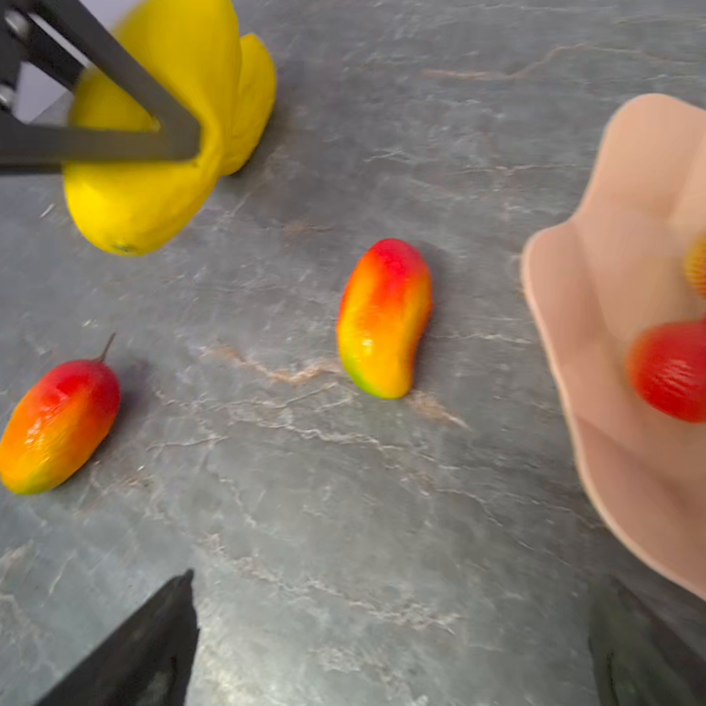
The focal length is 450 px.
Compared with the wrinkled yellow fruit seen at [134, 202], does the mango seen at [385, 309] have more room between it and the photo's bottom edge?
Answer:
no
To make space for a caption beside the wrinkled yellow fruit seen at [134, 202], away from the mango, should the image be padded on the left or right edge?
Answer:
left
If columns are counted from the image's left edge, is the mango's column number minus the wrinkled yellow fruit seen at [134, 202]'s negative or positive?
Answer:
positive
